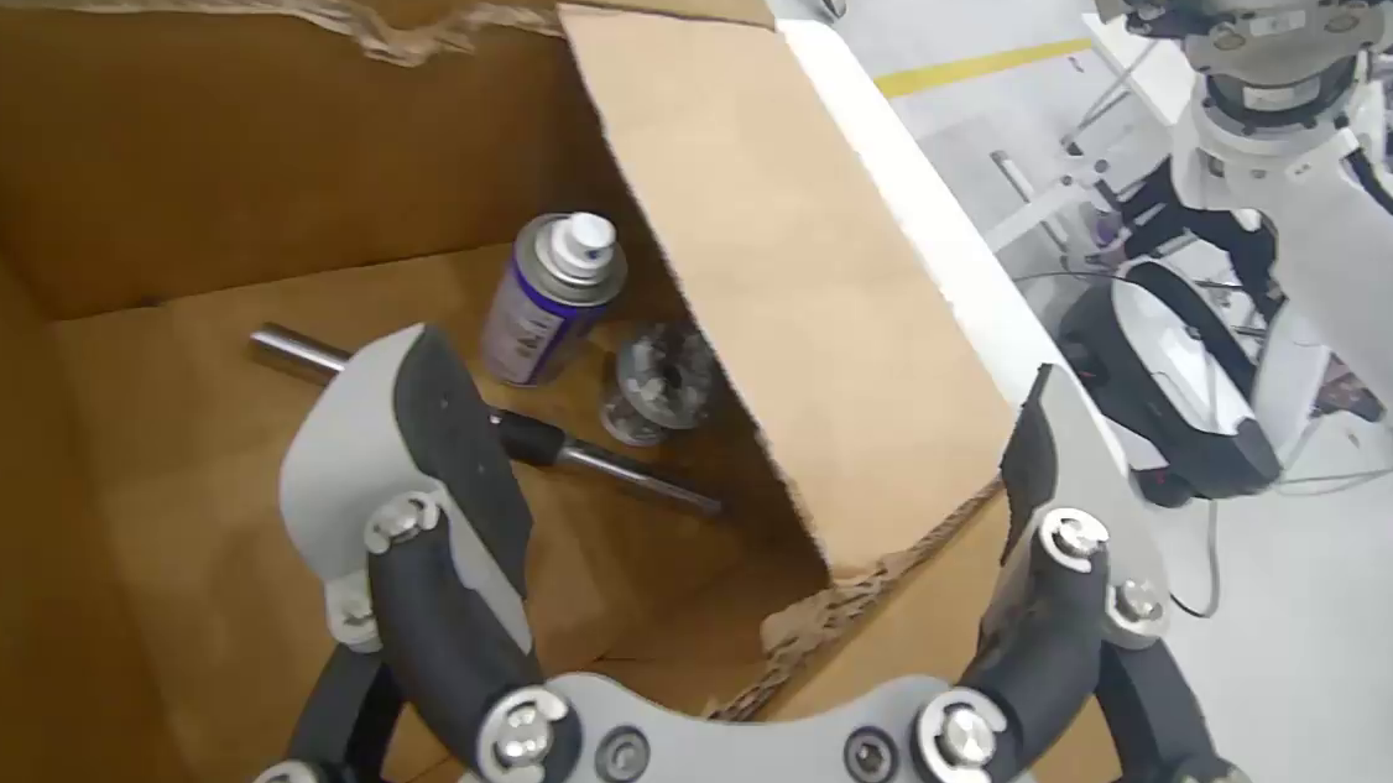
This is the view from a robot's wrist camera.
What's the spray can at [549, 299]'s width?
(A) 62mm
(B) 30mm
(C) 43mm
C
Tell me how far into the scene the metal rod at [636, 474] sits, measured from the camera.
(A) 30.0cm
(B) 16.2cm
A
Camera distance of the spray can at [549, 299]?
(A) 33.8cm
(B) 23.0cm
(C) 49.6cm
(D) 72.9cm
B
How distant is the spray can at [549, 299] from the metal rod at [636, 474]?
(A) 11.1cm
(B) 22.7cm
A
